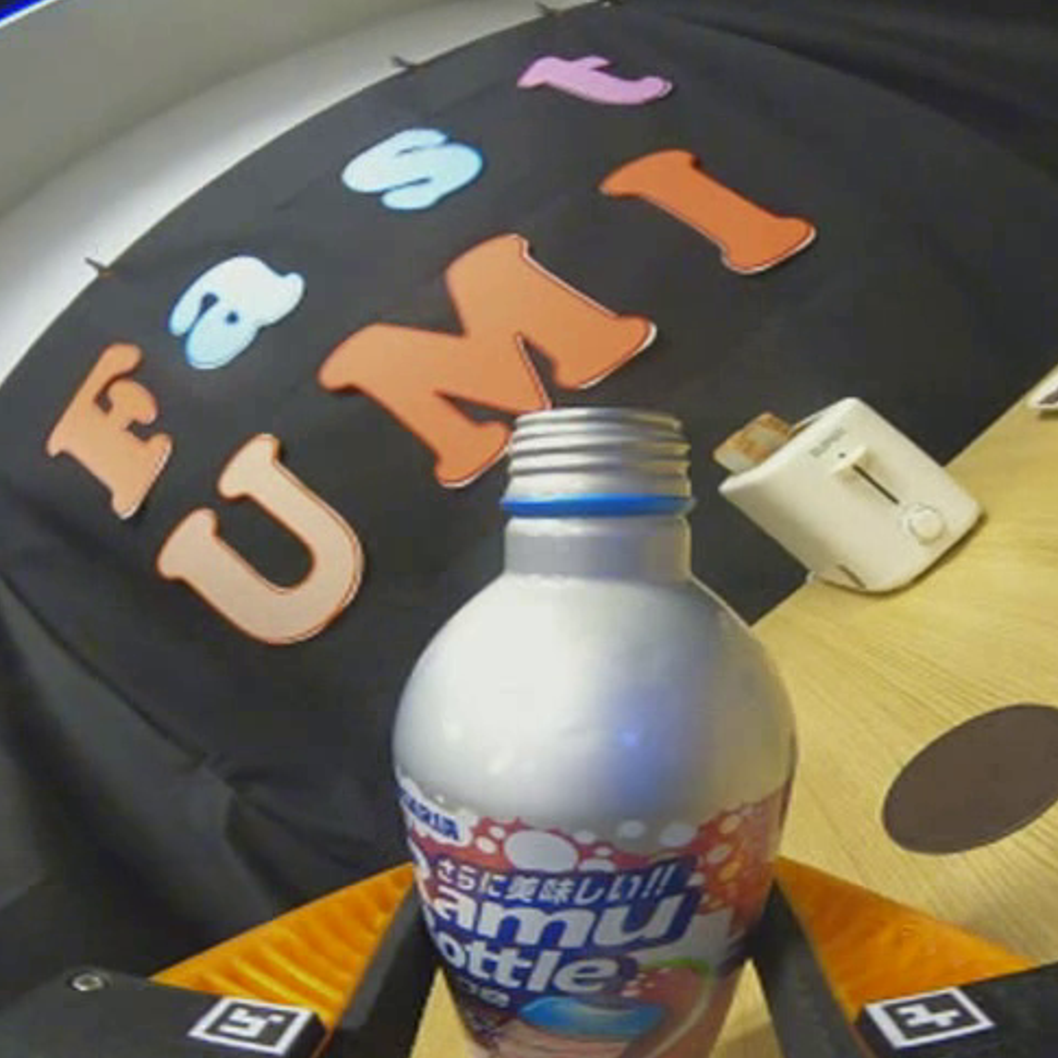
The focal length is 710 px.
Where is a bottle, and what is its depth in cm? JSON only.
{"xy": [596, 716], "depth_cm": 9.4}
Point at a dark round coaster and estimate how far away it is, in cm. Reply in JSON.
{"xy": [993, 771], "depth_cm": 25.2}
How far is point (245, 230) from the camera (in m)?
0.796
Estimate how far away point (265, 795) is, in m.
1.001
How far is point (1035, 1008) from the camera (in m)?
0.064
